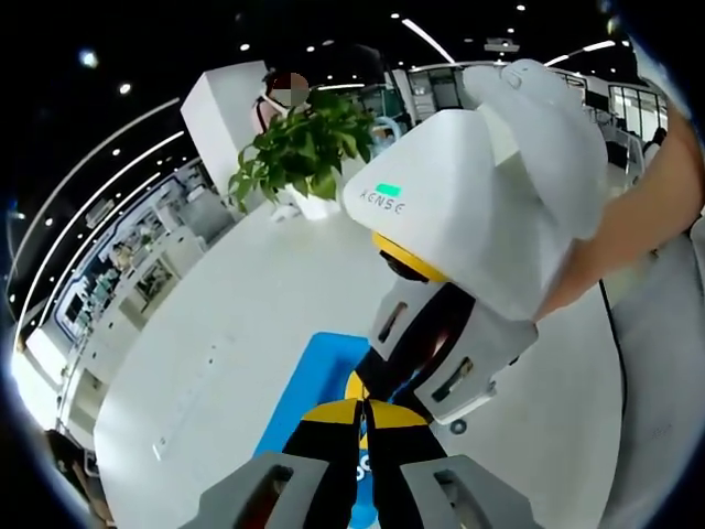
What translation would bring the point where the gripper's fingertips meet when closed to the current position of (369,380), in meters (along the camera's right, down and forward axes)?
(-0.001, -0.002, 0.016)

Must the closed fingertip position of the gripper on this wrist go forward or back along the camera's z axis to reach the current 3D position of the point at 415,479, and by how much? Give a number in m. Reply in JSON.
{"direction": "back", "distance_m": 0.071}

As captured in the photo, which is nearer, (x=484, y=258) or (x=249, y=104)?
(x=484, y=258)

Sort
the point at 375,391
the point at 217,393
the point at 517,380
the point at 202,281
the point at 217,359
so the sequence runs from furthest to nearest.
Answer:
the point at 202,281 > the point at 217,359 > the point at 217,393 > the point at 517,380 > the point at 375,391

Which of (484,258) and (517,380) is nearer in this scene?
(484,258)

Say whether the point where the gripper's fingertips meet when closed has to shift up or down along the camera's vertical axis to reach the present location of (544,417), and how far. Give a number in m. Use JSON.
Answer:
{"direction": "down", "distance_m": 0.067}

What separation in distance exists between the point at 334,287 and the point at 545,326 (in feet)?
1.04

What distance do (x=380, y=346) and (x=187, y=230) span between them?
2.49 metres

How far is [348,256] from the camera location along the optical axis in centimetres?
43.2

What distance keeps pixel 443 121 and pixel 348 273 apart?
0.35 metres

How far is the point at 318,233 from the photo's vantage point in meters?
0.54

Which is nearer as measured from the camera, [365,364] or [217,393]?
[365,364]

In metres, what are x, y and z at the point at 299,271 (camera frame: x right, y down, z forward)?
(-0.132, -0.030, 0.448)

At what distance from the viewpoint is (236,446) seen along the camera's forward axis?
0.21m

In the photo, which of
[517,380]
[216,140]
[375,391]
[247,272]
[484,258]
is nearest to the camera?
[484,258]

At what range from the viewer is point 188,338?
408 mm

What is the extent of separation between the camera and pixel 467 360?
0.318 ft

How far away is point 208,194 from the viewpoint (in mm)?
1935

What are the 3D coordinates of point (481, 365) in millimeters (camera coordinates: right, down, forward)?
(51, 35, 90)

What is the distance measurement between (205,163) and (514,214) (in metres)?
3.78

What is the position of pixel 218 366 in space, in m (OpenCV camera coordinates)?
(-0.252, 0.136, 0.324)

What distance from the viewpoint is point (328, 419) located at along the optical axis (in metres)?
0.09

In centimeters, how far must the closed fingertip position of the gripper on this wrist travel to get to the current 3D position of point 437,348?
4.4

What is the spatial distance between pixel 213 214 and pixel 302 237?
80.25 inches

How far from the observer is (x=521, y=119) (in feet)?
0.12

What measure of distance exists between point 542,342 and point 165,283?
4.59 m

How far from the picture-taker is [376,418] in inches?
3.59
